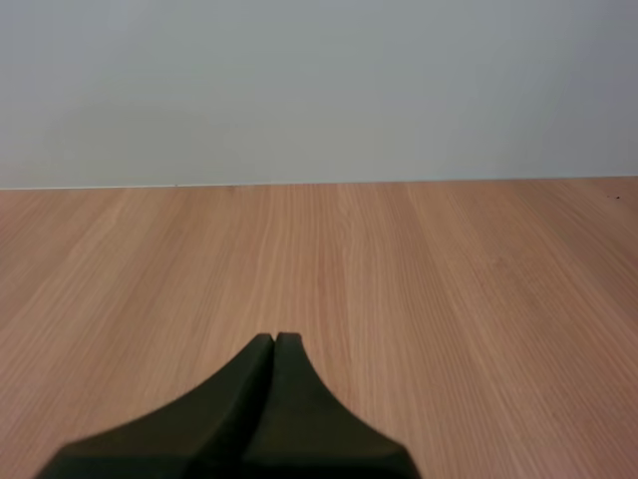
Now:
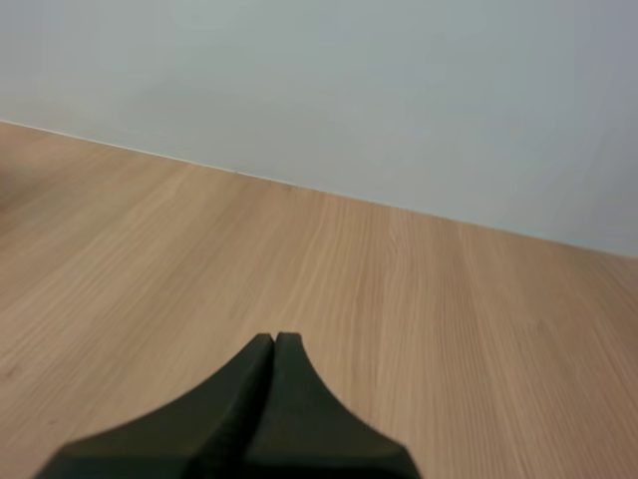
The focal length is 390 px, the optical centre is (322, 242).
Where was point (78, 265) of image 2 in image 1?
[26, 319]
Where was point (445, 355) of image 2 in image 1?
[413, 314]
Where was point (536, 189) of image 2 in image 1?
[470, 132]
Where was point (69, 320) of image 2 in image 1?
[25, 377]
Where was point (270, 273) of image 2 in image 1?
[227, 278]
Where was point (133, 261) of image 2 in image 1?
[84, 301]
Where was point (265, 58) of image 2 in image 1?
[172, 63]
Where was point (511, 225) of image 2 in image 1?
[456, 172]
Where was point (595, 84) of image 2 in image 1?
[498, 18]
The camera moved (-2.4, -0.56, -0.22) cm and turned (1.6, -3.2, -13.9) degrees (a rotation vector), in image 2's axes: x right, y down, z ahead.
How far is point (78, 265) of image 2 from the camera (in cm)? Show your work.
Same point in image 1: (26, 319)
Lens distortion: small
With the camera's turn undone = (26, 319) rotated by (-1.6, 3.2, 13.9) degrees = (47, 259)
Parallax in x = 47 − 78 = -31 px
Pixels from centre = 47 − 322 = -275 px
Depth = (focal length × move right − pixels from centre × move ahead) / parallax = (390 × (-2.4) − (-275) × (-0.22)) / (-31) = (-936 − 60.5) / (-31) = -996.5 / (-31) = 32.1 cm
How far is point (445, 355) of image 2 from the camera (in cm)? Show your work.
Same point in image 1: (413, 314)
Lens distortion: small
With the camera's turn undone = (413, 314) rotated by (-1.6, 3.2, 13.9) degrees = (415, 349)
Parallax in x = 415 − 445 = -30 px
Pixels from centre = 415 − 322 = 93 px
Depth = (focal length × move right − pixels from centre × move ahead) / parallax = (390 × (-2.4) − 93 × (-0.22)) / (-30) = (-936 − (-20.46)) / (-30) = -915.54 / (-30) = 30.5 cm
